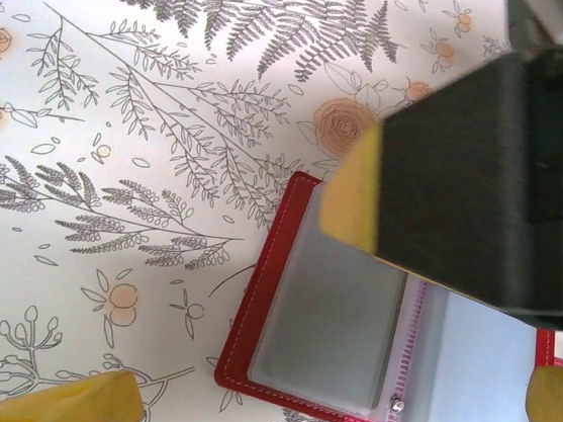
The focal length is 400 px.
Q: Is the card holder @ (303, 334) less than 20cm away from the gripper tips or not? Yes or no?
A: yes
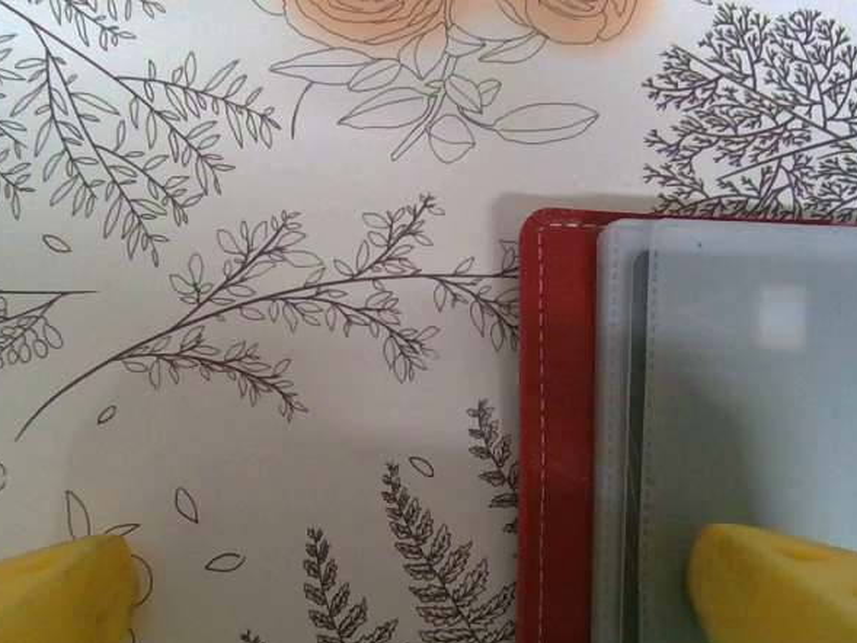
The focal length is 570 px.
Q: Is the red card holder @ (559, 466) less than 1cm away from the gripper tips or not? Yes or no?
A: no
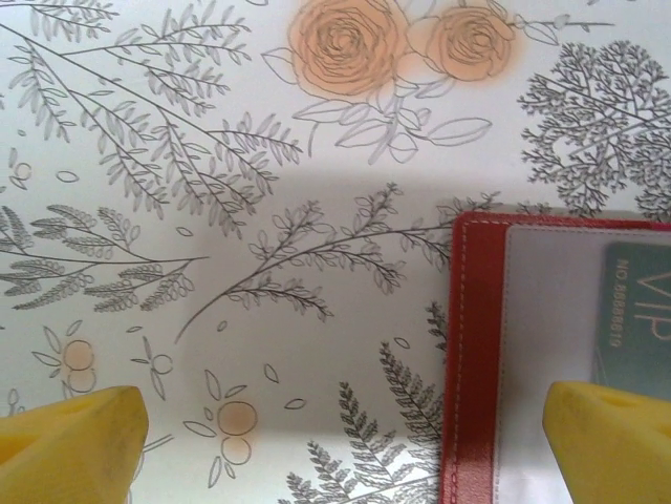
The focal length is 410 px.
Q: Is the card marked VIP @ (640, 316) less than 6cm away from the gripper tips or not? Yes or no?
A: no
